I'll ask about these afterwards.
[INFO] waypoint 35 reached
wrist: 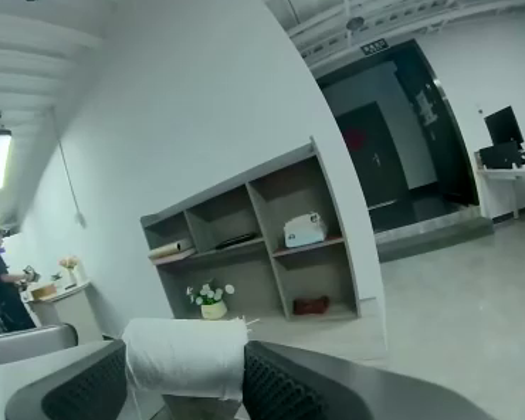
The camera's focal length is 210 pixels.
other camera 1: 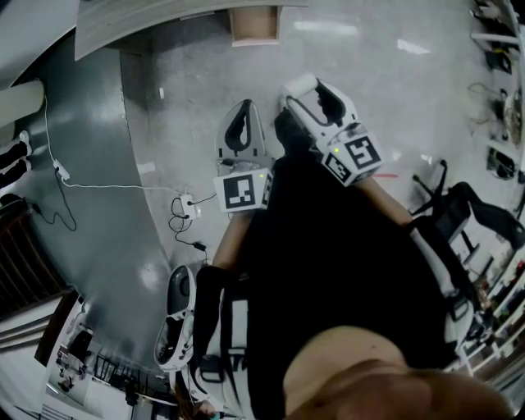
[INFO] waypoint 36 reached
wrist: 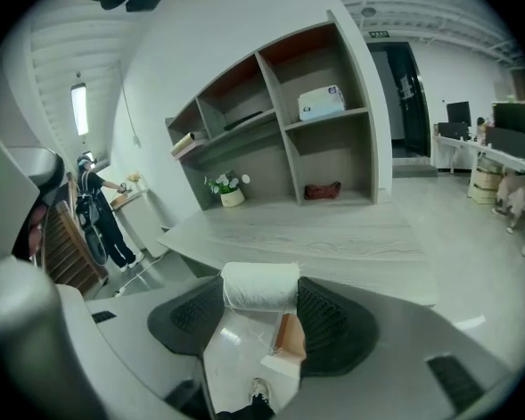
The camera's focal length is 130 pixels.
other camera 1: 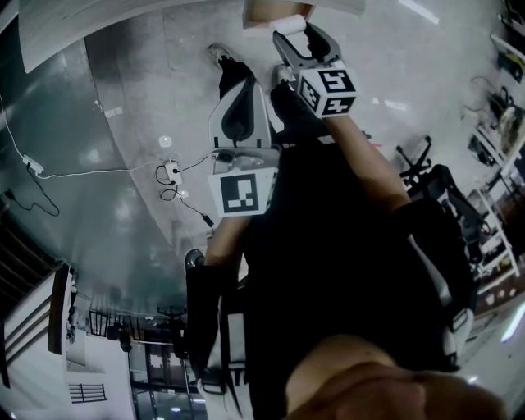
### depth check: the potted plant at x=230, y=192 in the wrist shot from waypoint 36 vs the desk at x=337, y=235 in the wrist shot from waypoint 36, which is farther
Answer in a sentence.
From the camera's viewpoint, the farther of the potted plant at x=230, y=192 in the wrist shot from waypoint 36 and the desk at x=337, y=235 in the wrist shot from waypoint 36 is the potted plant.

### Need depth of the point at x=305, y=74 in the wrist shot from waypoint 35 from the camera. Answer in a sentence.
The point at x=305, y=74 in the wrist shot from waypoint 35 has a depth from the camera of 0.748 metres.

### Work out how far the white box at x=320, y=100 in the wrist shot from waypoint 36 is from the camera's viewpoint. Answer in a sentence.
From where the picture was taken, the white box at x=320, y=100 in the wrist shot from waypoint 36 is about 0.294 metres away.

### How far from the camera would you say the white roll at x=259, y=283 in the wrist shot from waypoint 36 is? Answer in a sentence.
The distance between the lens and the white roll at x=259, y=283 in the wrist shot from waypoint 36 is 0.093 metres.

